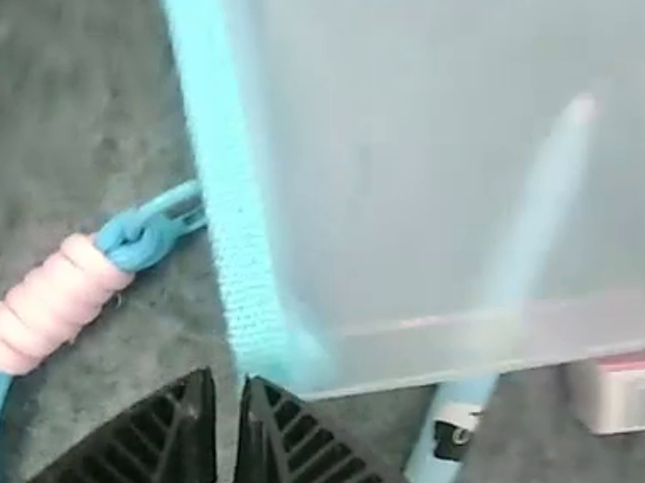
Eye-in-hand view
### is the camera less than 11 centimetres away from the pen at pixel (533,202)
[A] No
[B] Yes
A

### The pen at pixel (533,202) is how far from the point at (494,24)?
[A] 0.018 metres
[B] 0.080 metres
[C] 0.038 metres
C

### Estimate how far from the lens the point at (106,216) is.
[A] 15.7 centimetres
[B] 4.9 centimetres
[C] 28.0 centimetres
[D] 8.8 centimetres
A

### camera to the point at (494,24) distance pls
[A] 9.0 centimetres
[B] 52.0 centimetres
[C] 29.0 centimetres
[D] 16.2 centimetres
D

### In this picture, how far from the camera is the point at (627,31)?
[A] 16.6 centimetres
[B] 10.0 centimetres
A

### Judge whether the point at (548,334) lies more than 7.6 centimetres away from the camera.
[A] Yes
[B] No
A

